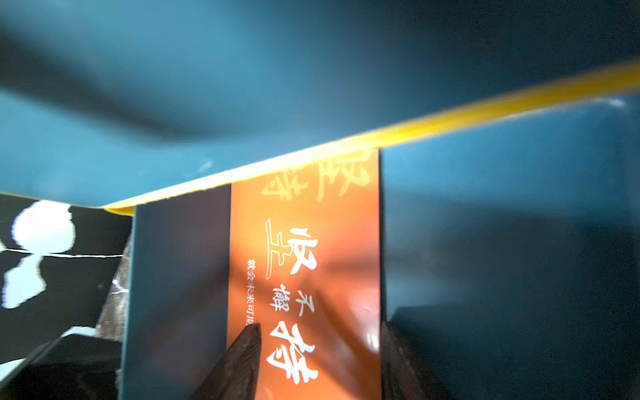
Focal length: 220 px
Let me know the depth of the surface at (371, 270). 4 inches from the camera.
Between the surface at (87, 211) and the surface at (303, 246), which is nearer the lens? That's the surface at (303, 246).
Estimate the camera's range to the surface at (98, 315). Maybe 19 inches.
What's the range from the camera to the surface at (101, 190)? The camera is 3 inches from the surface at (101, 190).
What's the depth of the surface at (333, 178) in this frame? The camera is 4 inches from the surface at (333, 178).
